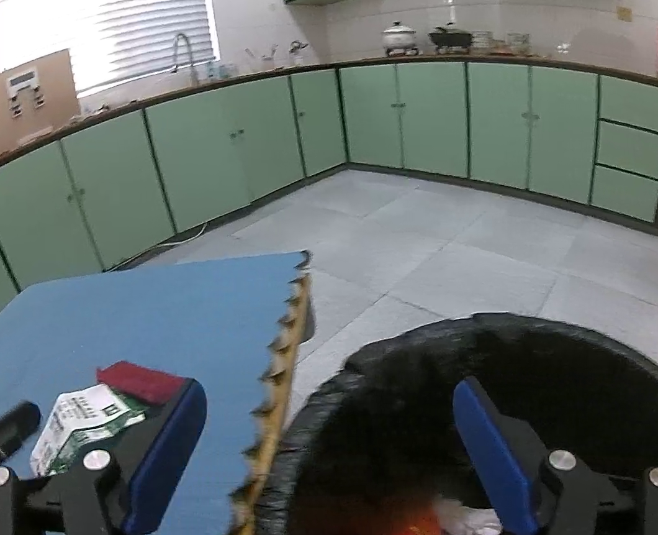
Relative to the camera, the packet near (82, 427) sits at a depth of 0.7 ft.
Relative to the camera, the black-bagged bin near (516, 327) sits at a depth of 1.0 ft.
Relative to the camera, point (272, 155) sits at a depth of 7.0 ft.
